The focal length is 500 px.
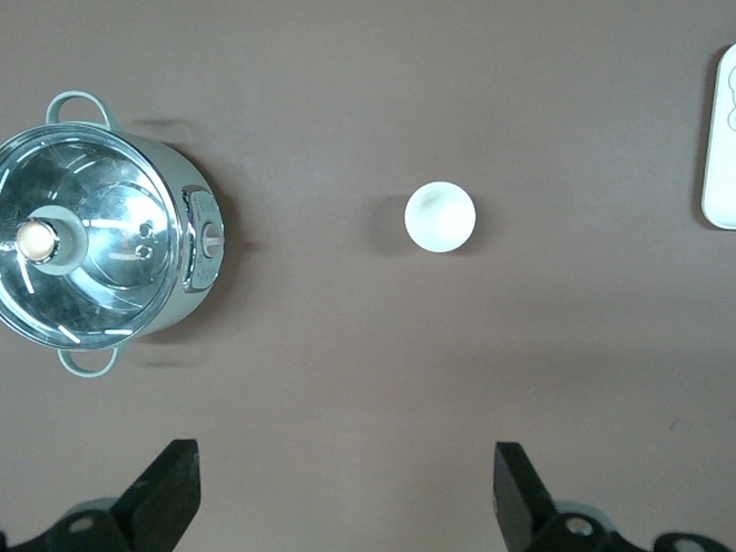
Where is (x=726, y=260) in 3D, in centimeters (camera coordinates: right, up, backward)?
(44.6, 1.9, -61.0)

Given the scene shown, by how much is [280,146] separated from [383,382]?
333 mm

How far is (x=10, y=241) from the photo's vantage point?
0.548 meters

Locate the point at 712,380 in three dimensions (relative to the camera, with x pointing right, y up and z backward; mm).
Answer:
(440, -134, -626)

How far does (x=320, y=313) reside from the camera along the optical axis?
25.96 inches

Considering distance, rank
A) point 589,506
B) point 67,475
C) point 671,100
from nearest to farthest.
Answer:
point 671,100
point 589,506
point 67,475

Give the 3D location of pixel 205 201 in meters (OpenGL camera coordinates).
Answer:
(-0.186, 0.086, -0.577)

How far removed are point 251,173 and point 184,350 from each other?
25.5 centimetres

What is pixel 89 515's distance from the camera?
10.7cm

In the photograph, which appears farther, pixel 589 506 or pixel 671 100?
pixel 589 506

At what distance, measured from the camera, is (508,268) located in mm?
633

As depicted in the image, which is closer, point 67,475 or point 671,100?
point 671,100

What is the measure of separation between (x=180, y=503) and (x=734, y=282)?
697 millimetres

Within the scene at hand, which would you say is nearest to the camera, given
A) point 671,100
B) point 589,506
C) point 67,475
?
point 671,100

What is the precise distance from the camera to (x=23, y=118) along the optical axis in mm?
665

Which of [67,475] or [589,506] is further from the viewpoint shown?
[67,475]

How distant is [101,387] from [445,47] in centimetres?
64.1

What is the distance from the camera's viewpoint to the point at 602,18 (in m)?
0.595

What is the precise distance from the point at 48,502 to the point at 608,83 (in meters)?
0.943

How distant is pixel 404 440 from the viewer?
66.8 cm

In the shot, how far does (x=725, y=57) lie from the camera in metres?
0.583

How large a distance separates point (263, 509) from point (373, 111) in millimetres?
557

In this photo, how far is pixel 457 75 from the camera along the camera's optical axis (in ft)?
2.018
